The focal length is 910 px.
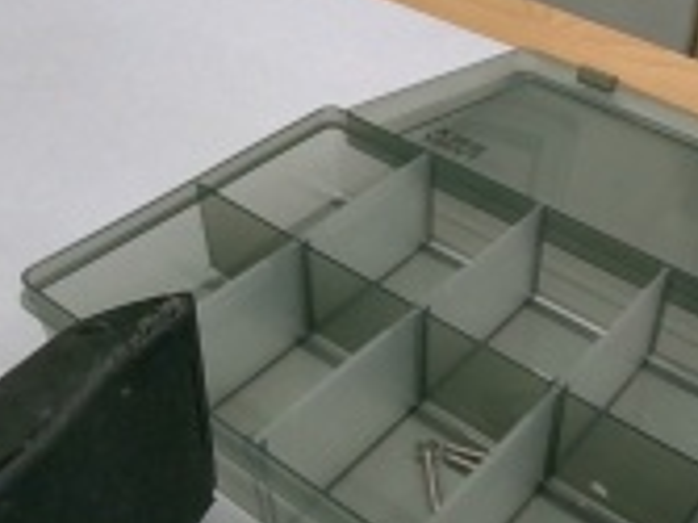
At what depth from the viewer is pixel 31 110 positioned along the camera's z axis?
433 millimetres

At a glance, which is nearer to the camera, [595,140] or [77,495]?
[77,495]

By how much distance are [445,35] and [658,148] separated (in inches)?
5.68

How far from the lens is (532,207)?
0.989ft

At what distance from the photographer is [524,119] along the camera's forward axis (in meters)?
0.398

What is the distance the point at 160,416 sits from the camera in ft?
0.267

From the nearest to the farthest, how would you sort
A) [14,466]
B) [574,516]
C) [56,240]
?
[14,466] → [574,516] → [56,240]

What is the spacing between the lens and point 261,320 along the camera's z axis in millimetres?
292

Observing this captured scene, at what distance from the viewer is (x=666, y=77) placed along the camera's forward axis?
1.563 feet

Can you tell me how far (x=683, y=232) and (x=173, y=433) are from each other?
0.300 m

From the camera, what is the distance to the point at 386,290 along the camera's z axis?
0.272 metres

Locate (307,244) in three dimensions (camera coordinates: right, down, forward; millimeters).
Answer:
(-11, -5, 289)

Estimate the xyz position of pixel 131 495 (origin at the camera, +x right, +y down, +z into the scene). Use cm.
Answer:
(-1.6, 1.8, 7.6)

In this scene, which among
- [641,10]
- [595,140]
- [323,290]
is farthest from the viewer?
[641,10]

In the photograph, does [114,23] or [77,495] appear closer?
[77,495]

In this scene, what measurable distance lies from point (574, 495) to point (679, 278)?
7.5cm

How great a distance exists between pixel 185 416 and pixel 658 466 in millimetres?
173

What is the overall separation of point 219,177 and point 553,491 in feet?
0.500

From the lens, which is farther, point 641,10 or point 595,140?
point 641,10

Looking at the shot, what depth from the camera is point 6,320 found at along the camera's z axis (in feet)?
1.085

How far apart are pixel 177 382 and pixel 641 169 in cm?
32.4

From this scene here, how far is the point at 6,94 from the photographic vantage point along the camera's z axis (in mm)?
444

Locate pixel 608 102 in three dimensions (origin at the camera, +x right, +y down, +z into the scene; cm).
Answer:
(12.0, -7.4, 40.8)
